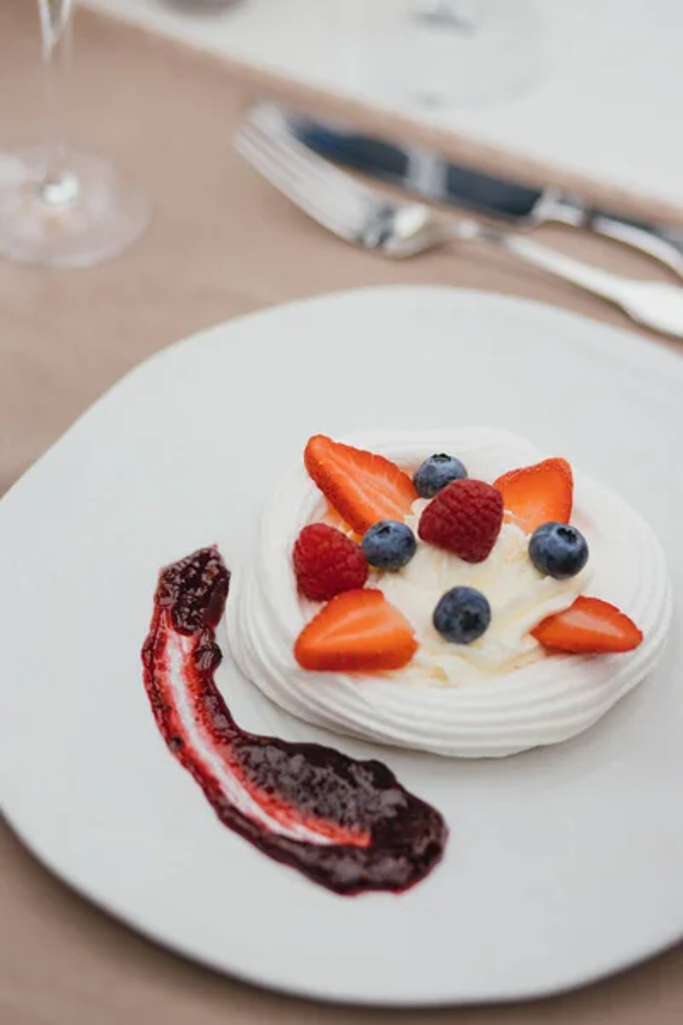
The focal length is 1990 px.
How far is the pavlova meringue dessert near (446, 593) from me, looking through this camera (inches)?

18 inches

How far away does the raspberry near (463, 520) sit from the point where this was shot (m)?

0.47 meters

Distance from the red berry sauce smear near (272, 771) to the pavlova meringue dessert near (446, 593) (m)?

0.06 meters

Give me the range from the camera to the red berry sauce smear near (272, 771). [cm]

45 centimeters

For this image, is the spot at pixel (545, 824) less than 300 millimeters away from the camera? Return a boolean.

false

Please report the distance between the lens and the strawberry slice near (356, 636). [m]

0.46 meters

